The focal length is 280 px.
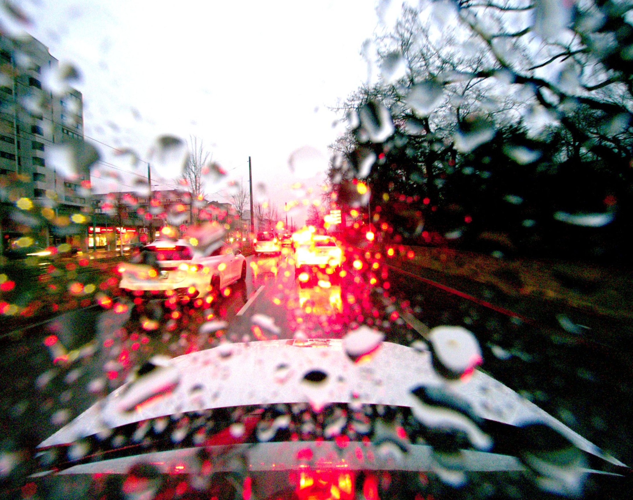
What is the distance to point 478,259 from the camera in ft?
25.4

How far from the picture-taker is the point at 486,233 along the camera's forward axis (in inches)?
369

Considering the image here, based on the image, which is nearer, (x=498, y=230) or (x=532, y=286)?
(x=532, y=286)

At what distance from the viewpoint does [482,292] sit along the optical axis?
667cm

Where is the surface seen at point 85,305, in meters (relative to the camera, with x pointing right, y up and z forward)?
(-4.78, -1.13, 5.61)

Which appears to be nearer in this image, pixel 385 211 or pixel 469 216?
pixel 469 216

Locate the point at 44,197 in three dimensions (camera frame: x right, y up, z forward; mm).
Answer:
(-49214, 9437, 47527)

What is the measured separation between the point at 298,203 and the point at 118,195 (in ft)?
88.2

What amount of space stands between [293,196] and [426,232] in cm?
3519

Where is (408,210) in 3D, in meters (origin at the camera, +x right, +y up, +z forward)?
(5.05, 2.17, 15.45)

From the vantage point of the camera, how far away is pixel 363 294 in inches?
395

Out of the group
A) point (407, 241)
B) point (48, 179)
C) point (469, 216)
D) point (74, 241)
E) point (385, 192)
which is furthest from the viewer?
point (48, 179)

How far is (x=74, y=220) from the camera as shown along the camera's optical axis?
136ft

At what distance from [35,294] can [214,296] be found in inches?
223

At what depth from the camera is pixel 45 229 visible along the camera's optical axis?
38.5 m

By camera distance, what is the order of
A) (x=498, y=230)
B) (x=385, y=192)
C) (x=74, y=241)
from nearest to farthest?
(x=498, y=230) → (x=385, y=192) → (x=74, y=241)

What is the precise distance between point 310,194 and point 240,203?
916 inches

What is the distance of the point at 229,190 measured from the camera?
2438 cm

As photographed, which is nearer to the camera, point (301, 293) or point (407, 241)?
point (301, 293)

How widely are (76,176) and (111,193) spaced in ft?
165

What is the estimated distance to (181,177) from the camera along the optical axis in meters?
14.7

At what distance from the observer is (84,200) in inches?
2335

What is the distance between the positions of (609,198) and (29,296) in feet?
44.5
